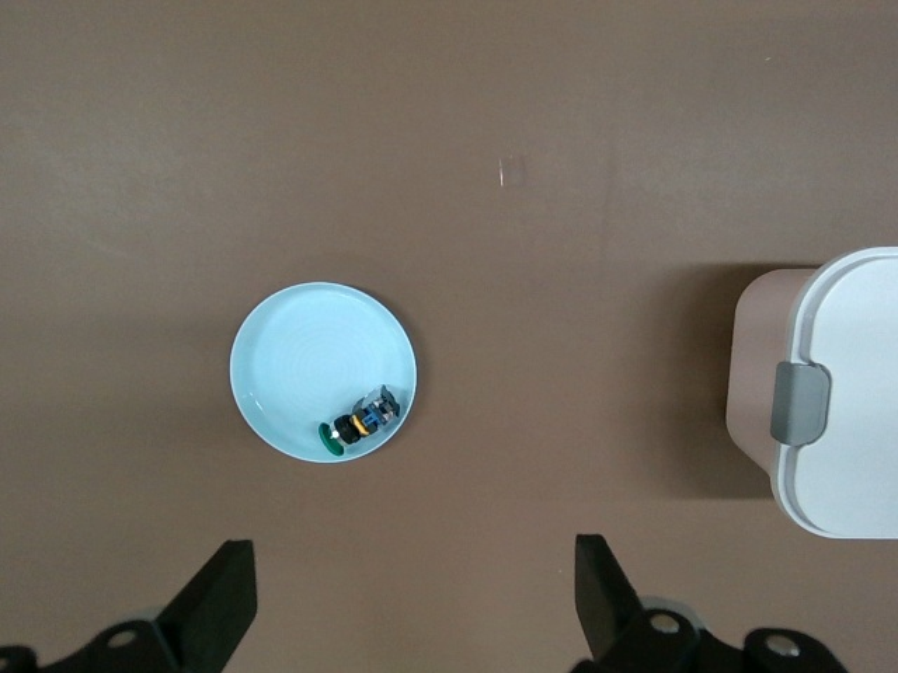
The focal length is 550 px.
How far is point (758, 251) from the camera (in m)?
0.545
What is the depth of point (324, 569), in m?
0.601
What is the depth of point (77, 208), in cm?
52.6
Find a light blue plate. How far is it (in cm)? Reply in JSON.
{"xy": [319, 344], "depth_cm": 55.3}
